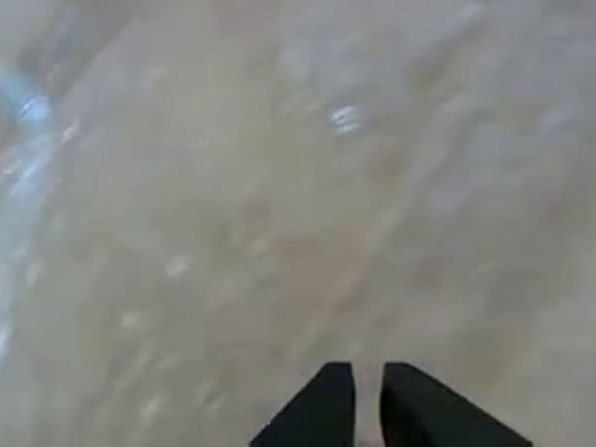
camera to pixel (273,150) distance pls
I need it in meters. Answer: About 0.16 meters from the camera.
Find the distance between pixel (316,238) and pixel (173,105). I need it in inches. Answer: roughly 2 inches
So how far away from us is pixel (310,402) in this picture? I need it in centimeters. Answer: Depth: 9 centimeters.
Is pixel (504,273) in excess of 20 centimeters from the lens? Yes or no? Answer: no
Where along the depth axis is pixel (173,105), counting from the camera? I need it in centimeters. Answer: It's roughly 16 centimeters from the lens.
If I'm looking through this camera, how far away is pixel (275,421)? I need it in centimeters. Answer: Roughly 8 centimeters.
